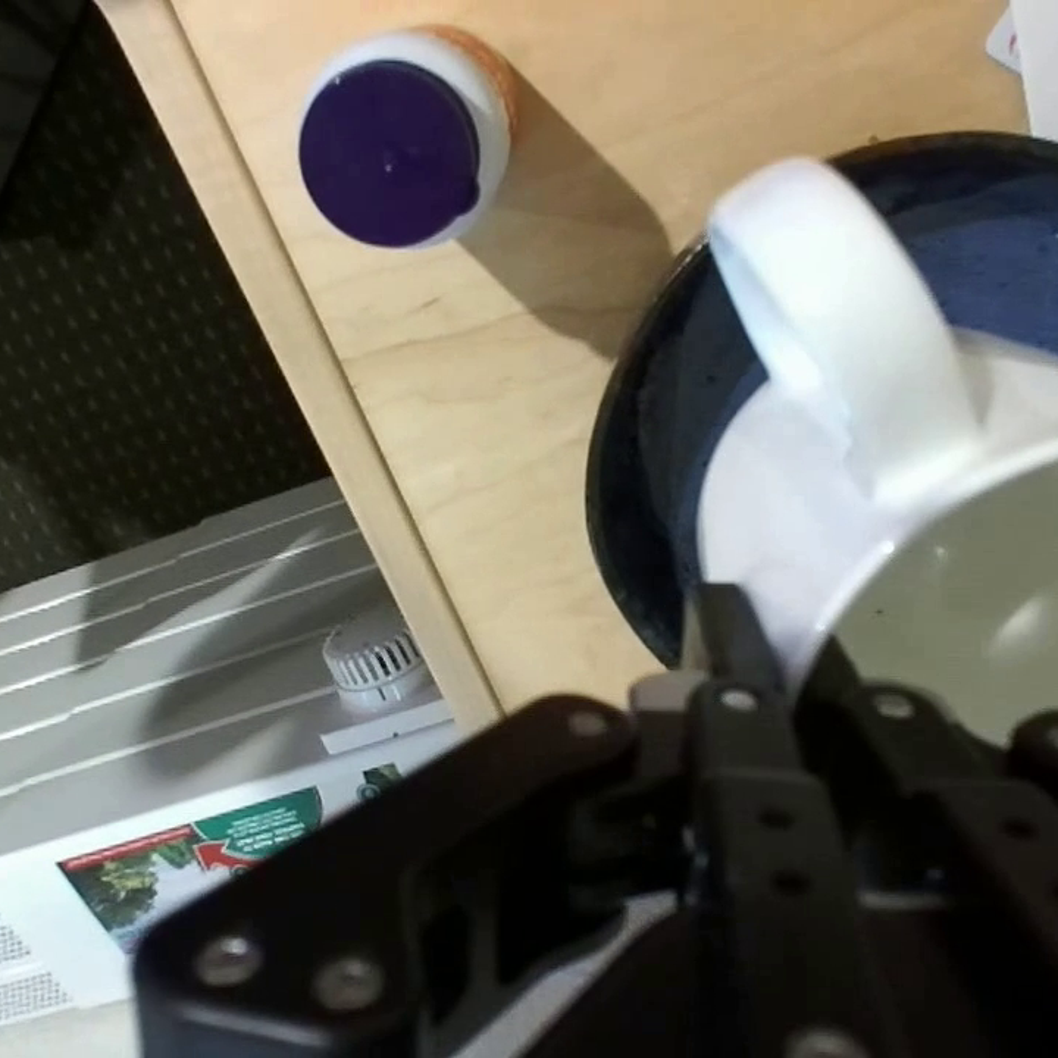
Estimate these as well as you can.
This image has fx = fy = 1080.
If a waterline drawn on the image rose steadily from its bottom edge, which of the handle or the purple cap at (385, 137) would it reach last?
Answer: The purple cap
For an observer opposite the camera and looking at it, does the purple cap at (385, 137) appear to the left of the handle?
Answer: No
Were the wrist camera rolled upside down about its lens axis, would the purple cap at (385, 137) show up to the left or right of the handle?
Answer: Right
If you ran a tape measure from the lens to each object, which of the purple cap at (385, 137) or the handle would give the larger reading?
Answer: The purple cap
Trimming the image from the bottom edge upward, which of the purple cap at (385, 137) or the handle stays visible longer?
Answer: The purple cap
